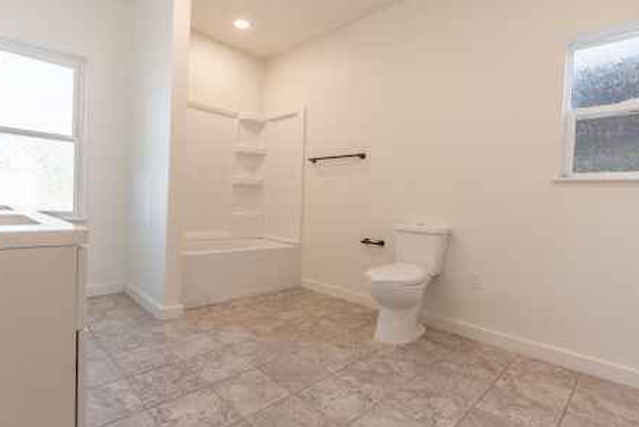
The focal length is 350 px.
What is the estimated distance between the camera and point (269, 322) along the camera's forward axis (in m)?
2.52

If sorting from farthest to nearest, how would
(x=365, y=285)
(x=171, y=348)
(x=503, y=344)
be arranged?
(x=365, y=285) > (x=503, y=344) > (x=171, y=348)

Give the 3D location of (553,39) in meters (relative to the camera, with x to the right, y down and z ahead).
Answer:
(1.36, -1.03, 2.24)

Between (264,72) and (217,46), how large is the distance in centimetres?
63

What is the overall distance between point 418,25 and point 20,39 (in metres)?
3.02

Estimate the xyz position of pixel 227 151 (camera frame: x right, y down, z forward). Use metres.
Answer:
(-1.01, -0.66, 3.57)

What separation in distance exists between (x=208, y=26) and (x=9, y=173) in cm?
214

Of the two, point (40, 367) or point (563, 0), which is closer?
point (40, 367)

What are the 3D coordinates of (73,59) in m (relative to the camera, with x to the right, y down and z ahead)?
(-2.06, -1.28, 2.63)

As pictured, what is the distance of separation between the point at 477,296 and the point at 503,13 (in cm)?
188

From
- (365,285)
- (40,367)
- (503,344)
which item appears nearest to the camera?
(40,367)

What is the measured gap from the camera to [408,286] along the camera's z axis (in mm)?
2242

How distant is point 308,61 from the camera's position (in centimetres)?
350

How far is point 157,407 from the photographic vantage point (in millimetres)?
1436

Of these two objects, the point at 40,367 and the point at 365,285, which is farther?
the point at 365,285

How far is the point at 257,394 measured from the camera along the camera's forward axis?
1606 millimetres

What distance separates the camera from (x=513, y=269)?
2388 mm

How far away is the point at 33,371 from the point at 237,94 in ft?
11.1

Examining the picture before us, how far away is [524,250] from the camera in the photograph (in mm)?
2347

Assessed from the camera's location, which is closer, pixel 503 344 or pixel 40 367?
pixel 40 367

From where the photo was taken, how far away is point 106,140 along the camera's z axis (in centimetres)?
279

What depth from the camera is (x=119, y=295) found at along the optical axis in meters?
2.85

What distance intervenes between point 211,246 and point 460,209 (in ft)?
7.60
